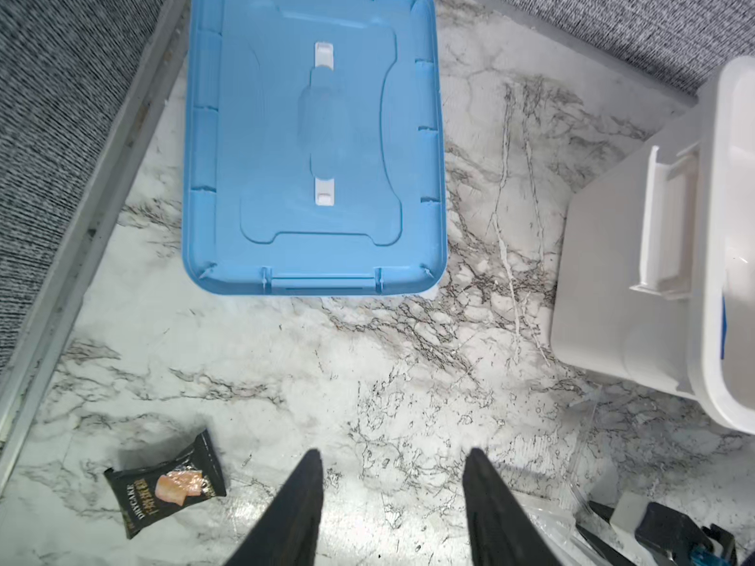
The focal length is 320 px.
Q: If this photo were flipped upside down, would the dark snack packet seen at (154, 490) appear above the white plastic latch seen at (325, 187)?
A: Yes
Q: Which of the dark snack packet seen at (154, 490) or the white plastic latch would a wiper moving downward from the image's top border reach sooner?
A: The white plastic latch
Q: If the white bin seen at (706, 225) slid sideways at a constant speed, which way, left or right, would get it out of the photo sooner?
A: Right
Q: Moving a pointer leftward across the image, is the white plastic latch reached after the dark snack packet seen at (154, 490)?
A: No
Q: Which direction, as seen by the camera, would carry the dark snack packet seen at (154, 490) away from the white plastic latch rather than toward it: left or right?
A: Left
